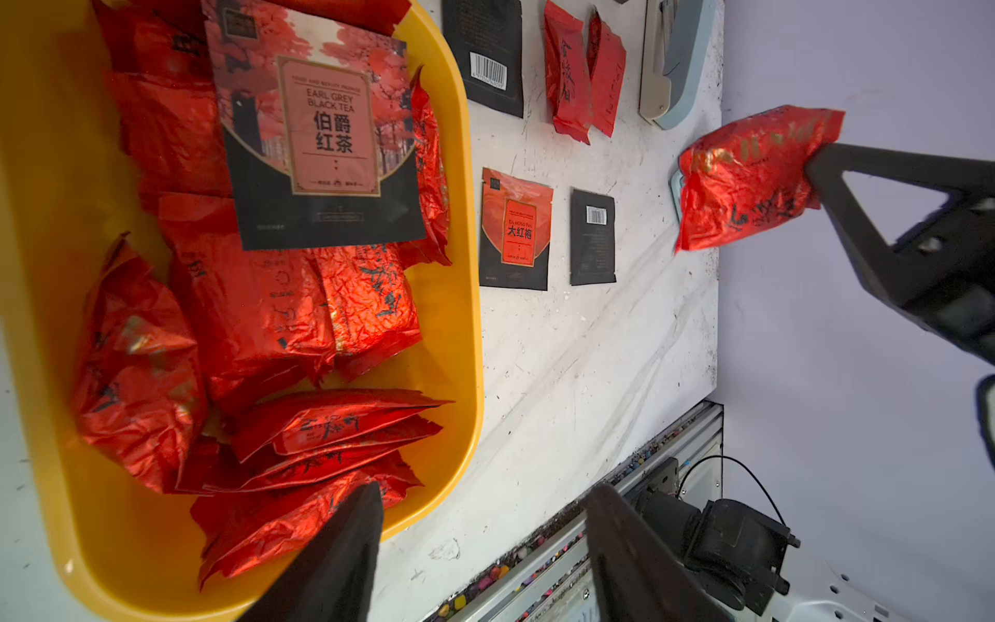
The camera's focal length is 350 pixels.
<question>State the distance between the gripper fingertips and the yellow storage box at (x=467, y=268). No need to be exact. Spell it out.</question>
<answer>Twelve centimetres.</answer>
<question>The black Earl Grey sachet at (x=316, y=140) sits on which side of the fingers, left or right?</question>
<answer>Left.</answer>
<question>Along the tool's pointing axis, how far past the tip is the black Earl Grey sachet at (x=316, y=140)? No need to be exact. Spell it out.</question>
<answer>Ten centimetres.</answer>
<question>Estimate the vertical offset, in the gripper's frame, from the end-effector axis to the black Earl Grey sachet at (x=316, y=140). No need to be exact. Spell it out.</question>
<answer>Up by eight centimetres.</answer>
